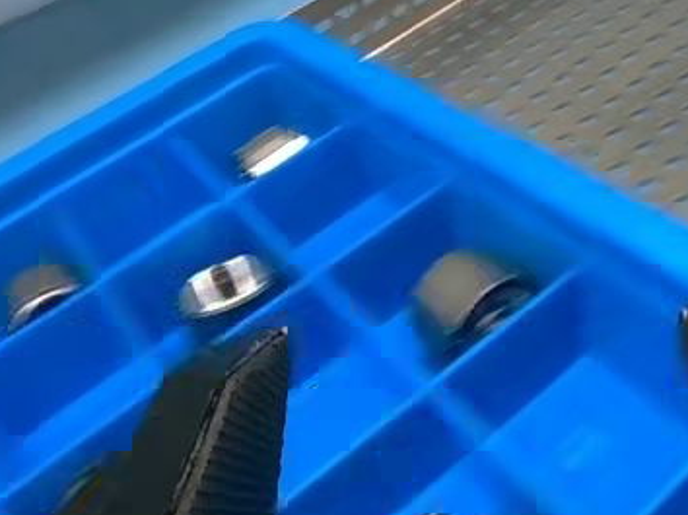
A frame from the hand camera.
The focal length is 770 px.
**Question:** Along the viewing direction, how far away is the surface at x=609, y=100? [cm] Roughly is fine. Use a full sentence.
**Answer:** The camera is separated from the surface at x=609, y=100 by 32cm.

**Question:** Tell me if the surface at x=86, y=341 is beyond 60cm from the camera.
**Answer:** nope

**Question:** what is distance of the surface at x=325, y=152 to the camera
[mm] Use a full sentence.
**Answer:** The distance from the camera to the surface at x=325, y=152 is 277mm.

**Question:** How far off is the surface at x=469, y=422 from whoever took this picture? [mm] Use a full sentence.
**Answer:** Along the camera's viewing axis, the surface at x=469, y=422 is 181mm out.

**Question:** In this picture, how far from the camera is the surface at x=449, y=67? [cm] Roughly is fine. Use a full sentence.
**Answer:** Relative to the camera, the surface at x=449, y=67 sits at a depth of 38cm.

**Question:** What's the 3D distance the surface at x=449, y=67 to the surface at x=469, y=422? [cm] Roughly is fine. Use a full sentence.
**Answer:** distance from the surface at x=449, y=67 to the surface at x=469, y=422 is roughly 24cm

